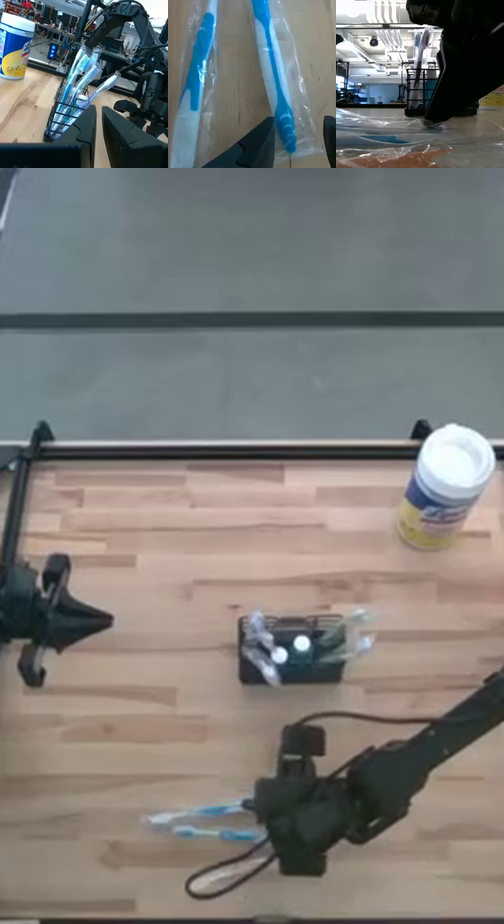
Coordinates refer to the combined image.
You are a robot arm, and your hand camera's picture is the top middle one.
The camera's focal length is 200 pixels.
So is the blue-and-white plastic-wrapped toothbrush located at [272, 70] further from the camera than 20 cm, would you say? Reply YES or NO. NO.
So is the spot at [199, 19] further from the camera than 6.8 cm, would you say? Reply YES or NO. YES.
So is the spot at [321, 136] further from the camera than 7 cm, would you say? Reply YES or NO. YES.
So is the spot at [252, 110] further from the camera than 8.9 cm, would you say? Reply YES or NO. YES.
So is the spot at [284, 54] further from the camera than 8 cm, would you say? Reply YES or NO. YES.
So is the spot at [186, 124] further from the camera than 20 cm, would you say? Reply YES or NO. NO.
